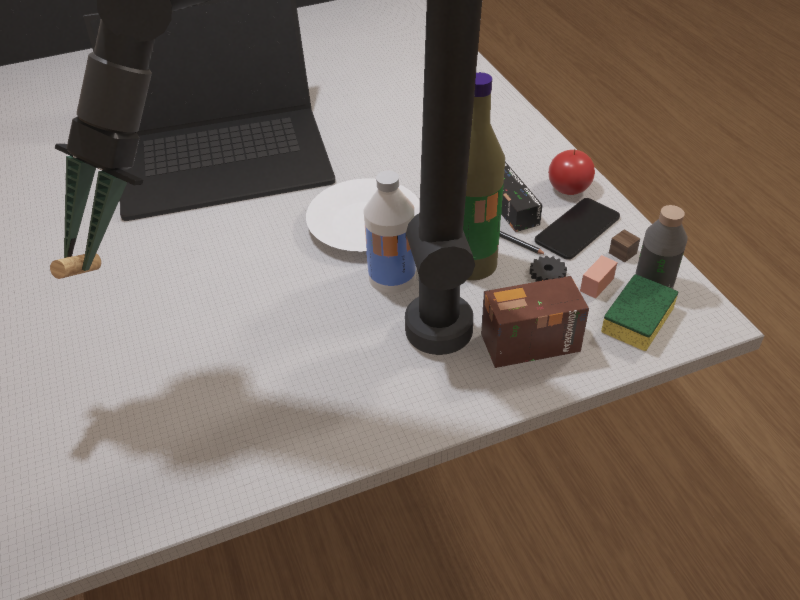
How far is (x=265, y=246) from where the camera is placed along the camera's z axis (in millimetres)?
1219

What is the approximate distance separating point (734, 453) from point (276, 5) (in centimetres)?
127.7

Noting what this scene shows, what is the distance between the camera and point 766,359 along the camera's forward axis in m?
1.862

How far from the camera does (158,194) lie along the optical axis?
4.270ft

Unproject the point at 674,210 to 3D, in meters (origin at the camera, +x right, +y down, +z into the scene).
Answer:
(0.360, -0.117, 1.045)

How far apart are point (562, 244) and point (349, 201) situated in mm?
346

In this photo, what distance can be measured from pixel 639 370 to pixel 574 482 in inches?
26.89

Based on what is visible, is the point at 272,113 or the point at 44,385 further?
the point at 272,113

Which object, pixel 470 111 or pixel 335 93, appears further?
pixel 335 93

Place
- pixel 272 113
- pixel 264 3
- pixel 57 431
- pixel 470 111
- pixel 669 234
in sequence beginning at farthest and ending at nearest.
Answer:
pixel 272 113
pixel 264 3
pixel 669 234
pixel 57 431
pixel 470 111

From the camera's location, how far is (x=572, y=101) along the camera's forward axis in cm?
270.0

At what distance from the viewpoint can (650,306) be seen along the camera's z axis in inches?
41.65

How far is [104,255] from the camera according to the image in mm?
1214

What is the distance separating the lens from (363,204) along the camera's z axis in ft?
4.200

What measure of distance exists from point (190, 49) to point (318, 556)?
965 millimetres

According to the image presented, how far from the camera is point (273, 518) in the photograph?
2.968ft

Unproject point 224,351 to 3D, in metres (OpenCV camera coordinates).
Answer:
(-0.235, 0.069, 1.066)

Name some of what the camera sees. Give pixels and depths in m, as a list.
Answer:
- cylinder [72,266]: 0.871 m
- laptop [224,111]: 1.443 m
